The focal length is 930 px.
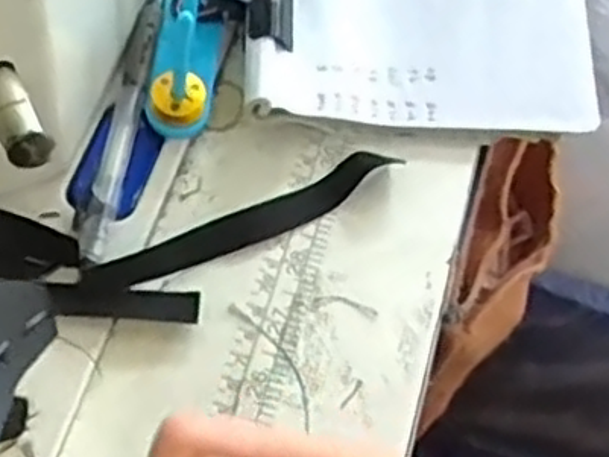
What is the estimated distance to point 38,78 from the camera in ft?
0.980

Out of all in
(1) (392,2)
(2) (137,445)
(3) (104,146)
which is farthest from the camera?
(1) (392,2)

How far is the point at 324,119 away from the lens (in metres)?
0.377

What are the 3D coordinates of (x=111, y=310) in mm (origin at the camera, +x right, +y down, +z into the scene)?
(-71, 30, 342)

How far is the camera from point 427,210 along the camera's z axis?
14.74 inches

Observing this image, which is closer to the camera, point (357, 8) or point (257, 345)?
point (257, 345)

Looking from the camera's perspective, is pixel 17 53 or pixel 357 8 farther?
pixel 357 8

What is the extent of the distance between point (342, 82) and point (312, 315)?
101 millimetres

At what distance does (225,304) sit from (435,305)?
3.09 inches

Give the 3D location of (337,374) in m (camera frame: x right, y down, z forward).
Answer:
(0.012, 0.052, 0.338)

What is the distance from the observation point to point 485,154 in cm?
38.8

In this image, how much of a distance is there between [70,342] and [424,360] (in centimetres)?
12.8

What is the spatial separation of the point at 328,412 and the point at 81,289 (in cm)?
10.1

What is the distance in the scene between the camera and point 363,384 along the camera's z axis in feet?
1.098

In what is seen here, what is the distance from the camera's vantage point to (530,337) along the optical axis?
0.618 m

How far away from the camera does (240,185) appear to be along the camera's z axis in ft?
1.233

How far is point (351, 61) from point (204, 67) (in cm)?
6.3

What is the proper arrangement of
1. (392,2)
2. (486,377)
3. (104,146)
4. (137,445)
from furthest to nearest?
(486,377), (392,2), (104,146), (137,445)

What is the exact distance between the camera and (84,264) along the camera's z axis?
341 millimetres

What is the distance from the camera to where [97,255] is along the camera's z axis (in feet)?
1.125

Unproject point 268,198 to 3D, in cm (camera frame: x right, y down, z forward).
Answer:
(-1.5, -1.2, 37.3)

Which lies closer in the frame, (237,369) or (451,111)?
(237,369)

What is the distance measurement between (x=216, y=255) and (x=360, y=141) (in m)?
0.077
